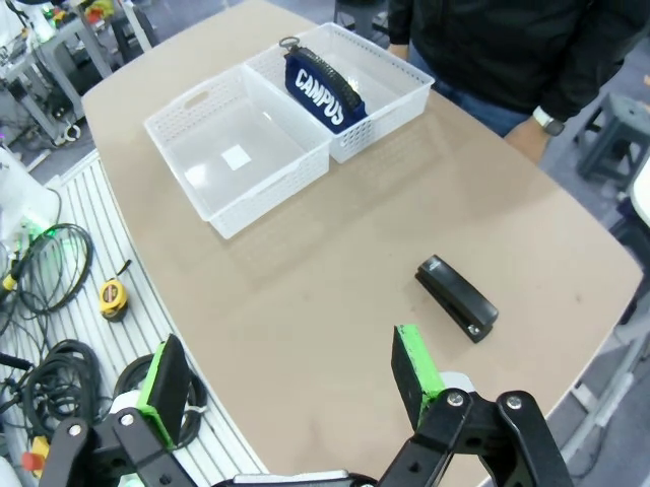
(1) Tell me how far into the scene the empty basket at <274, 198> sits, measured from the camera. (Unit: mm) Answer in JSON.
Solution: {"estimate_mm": 521}
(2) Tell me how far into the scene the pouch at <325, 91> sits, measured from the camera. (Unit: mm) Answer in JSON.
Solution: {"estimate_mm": 590}
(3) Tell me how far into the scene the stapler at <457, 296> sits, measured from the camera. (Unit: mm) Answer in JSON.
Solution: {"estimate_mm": 408}
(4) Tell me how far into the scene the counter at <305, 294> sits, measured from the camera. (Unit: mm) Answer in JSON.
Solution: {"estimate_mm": 476}
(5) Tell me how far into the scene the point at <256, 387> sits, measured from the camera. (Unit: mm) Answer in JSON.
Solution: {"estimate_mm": 426}
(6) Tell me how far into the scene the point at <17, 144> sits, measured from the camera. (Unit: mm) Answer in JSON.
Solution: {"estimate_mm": 2218}
